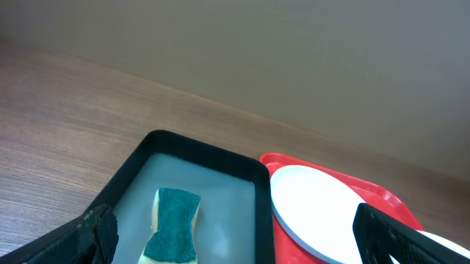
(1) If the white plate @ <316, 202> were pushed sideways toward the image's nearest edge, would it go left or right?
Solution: right
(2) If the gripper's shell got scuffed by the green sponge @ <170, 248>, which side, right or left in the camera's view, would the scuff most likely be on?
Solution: left
